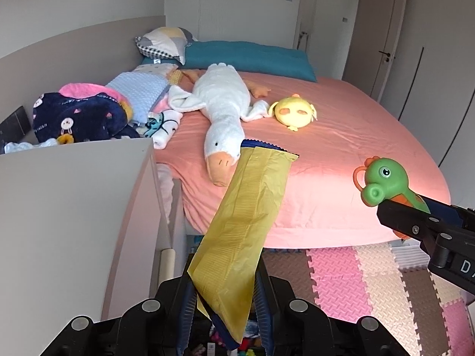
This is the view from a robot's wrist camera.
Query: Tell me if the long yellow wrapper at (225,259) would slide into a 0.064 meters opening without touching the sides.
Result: Yes.
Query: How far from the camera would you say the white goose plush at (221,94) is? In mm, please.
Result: Roughly 907 millimeters.
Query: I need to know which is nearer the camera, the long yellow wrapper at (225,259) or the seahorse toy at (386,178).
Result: That would be the long yellow wrapper.
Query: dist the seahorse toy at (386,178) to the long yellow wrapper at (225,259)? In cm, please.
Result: My estimate is 12.6 centimeters.
